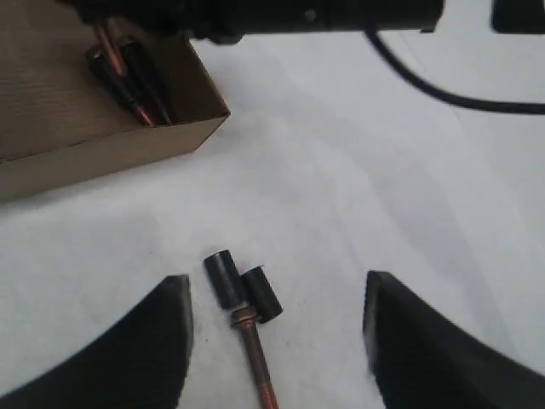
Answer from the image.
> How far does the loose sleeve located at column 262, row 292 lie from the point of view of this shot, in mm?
283 millimetres
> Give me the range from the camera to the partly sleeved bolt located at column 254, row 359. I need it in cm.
26.6 centimetres
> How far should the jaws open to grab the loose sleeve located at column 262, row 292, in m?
0.017 metres
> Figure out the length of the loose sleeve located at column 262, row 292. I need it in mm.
35 millimetres
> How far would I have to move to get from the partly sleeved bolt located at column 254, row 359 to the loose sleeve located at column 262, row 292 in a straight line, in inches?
1.6 inches
